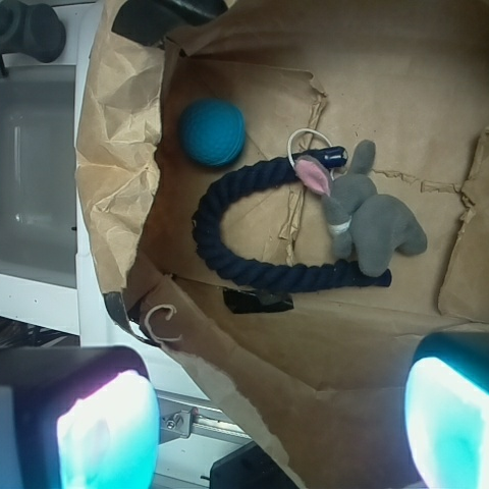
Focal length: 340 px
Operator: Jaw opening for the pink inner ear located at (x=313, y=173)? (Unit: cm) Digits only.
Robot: 1.5
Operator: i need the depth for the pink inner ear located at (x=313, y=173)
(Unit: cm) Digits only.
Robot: 19.1
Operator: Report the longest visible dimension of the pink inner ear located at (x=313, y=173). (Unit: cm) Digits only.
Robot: 2.6
